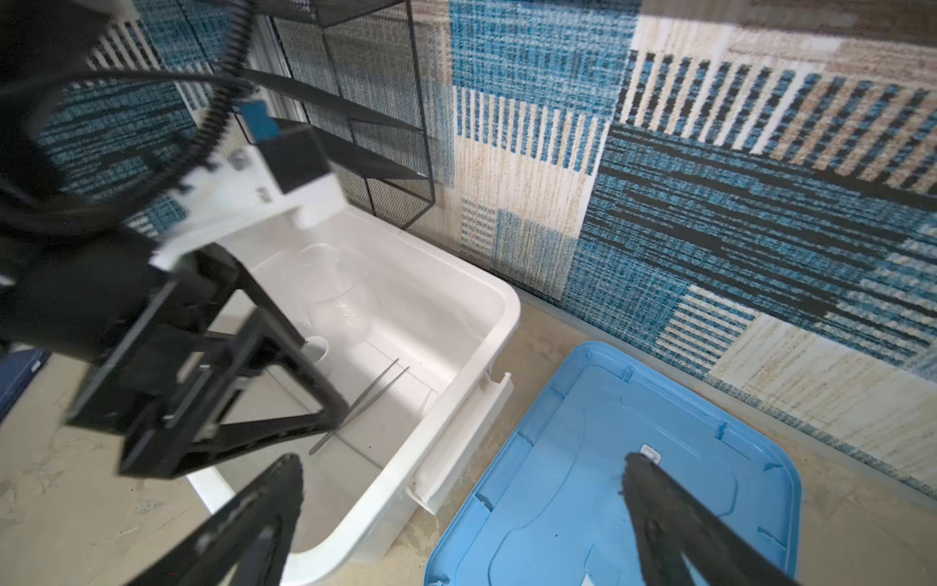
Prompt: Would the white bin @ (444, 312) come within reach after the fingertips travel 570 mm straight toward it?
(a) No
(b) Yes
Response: b

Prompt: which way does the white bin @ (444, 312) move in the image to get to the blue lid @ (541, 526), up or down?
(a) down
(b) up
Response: a

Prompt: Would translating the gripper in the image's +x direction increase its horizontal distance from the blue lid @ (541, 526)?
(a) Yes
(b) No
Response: b

